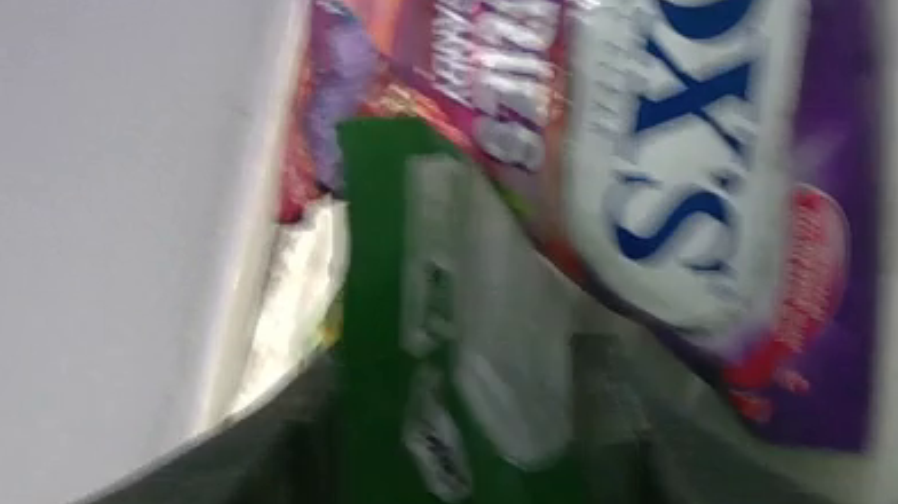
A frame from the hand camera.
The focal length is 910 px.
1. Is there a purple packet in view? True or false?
True
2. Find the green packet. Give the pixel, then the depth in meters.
(x=463, y=466), 0.110 metres
